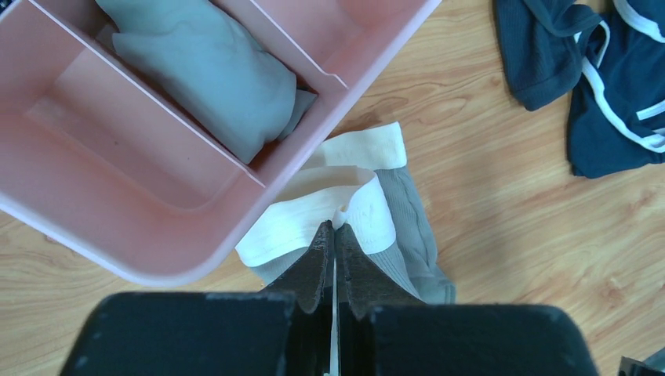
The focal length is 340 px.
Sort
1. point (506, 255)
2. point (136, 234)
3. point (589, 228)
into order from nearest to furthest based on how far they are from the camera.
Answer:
point (136, 234), point (506, 255), point (589, 228)

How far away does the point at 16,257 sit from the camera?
0.195 meters

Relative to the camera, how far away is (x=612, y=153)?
11.87 inches

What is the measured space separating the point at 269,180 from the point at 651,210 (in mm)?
417

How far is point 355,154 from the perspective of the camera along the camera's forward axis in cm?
23.6

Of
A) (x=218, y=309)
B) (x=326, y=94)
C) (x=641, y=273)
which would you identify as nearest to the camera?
(x=218, y=309)

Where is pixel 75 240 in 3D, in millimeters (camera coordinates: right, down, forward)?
(-100, 19, 128)

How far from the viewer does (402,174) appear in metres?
0.254

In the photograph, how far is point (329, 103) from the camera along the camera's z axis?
16.3 cm

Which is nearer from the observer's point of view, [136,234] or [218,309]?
[218,309]

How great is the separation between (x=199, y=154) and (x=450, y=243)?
207 millimetres

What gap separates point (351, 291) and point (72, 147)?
7.68 inches

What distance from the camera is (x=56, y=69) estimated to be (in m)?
0.175

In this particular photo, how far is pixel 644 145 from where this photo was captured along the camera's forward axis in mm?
294

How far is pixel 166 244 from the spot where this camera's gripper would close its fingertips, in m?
0.085

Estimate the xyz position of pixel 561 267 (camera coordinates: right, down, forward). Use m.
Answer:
(0.220, 0.075, 0.331)

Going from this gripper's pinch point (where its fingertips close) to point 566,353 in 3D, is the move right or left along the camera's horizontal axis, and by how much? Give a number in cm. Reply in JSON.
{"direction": "right", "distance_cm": 2.3}

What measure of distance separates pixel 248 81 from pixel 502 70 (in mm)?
208

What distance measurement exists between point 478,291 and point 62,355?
0.315 m

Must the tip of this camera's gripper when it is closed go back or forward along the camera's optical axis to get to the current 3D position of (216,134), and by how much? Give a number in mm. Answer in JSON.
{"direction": "forward", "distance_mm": 22}

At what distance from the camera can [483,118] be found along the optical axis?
0.273 metres

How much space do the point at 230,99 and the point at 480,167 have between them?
208 mm

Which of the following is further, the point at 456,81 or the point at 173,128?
the point at 456,81

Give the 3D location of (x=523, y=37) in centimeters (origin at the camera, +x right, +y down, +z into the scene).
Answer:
(14.2, -11.8, 25.8)

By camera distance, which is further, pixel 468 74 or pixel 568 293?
pixel 568 293

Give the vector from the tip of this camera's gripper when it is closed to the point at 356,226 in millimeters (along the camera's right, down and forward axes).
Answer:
(9, -2, 1)

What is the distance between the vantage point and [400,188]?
25.5 centimetres
